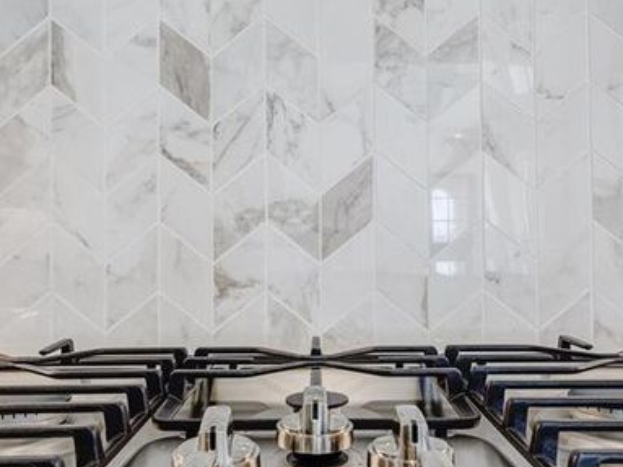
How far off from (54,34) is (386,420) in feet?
2.28

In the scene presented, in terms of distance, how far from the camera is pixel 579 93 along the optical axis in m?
1.06

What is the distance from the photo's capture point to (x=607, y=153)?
1.06 metres

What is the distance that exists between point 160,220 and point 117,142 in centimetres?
12

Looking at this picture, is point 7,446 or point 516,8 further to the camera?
point 516,8

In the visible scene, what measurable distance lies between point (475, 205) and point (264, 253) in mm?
292

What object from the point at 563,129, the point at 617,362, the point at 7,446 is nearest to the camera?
the point at 7,446

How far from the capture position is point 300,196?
3.47 feet

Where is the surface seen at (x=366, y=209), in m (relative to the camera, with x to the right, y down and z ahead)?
(0.07, -0.03, 1.06)

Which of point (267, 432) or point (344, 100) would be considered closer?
point (267, 432)

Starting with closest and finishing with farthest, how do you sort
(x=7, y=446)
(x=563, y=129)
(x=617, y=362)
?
(x=7, y=446), (x=617, y=362), (x=563, y=129)

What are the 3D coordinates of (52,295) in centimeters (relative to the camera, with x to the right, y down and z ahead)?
(-35, 8, 106)

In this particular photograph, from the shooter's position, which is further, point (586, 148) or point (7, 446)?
point (586, 148)

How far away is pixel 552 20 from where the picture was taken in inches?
41.7

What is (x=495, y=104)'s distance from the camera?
1058 mm

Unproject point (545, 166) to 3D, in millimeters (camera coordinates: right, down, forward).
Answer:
(316, -90, 1058)

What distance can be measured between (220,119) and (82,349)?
1.18 feet

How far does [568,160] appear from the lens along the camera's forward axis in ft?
3.47

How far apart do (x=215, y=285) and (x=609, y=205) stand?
0.54 meters

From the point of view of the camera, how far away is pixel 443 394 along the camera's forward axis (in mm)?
863

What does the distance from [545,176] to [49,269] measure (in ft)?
2.23

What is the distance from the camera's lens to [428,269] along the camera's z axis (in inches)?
41.7

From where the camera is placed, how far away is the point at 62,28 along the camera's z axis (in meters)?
1.06
